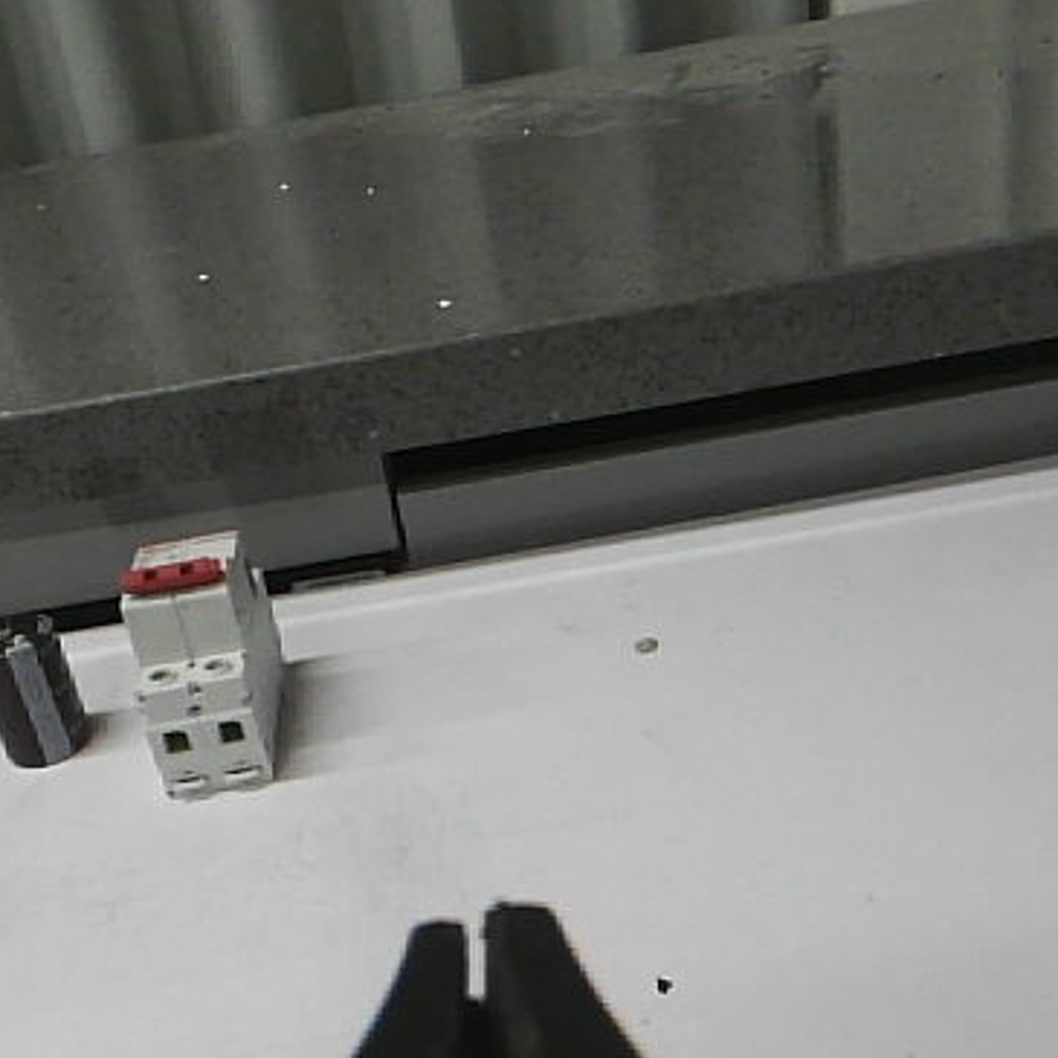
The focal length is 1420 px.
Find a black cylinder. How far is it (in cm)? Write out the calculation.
Pixel: (18, 656)
Edges: (3, 621), (55, 763)
Span in the image = √((55 - 3)² + (763 - 621)²) = 151 px
True span ≈ 5.2 cm
Distance = focal length × true span / span in the image = 1420 × 5.2 / 151 = 48.9 cm
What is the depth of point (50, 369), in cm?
57.1
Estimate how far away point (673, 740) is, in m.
0.452
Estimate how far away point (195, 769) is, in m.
0.461
